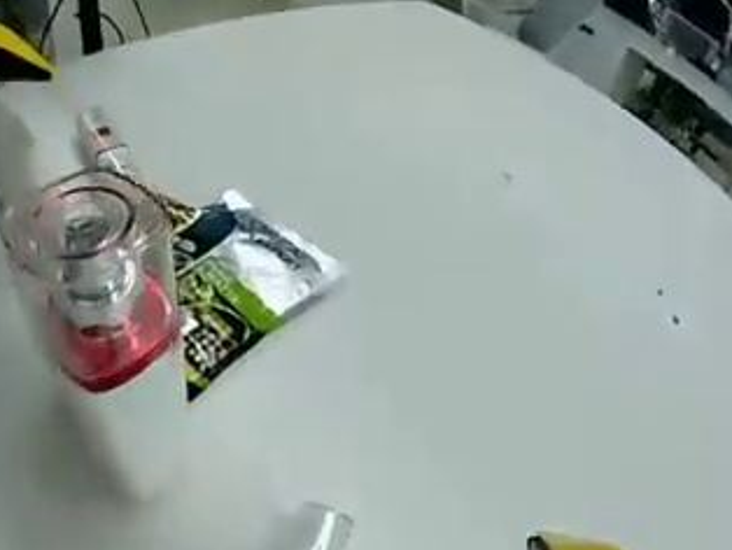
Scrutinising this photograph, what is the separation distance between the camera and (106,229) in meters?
0.104

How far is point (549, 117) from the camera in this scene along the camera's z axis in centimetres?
66.2

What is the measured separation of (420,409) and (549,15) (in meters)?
1.986

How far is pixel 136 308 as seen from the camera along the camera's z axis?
4.73 inches

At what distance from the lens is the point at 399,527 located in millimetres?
231

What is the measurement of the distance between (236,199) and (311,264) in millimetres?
84

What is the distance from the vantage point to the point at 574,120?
27.33 inches

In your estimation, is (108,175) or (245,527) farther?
(245,527)

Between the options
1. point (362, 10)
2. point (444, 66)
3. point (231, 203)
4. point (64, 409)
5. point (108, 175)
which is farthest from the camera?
point (362, 10)

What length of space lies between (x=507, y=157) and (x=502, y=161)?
0.053ft

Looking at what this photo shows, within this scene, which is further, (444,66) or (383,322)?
(444,66)

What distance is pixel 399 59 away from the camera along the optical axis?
0.669 metres

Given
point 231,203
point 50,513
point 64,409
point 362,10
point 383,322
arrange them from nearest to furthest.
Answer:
1. point 50,513
2. point 64,409
3. point 383,322
4. point 231,203
5. point 362,10

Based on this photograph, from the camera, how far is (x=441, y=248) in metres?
0.389

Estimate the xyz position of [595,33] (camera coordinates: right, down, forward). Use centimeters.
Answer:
(104.0, -102.8, 177.2)

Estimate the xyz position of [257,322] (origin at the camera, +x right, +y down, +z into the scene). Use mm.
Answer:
(-66, 29, 293)

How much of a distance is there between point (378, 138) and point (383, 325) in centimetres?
23.6

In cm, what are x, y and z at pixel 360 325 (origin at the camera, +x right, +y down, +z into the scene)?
(-0.4, 3.2, 31.6)

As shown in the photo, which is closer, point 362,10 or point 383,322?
point 383,322

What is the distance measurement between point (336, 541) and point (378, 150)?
362 mm

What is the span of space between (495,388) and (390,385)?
74mm

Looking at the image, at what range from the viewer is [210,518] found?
0.209 meters

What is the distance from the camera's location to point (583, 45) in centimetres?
180.7
